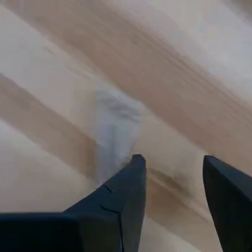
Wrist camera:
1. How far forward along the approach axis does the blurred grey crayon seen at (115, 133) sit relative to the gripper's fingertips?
0.3in
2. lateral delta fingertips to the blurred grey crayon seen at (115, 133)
1.2in left
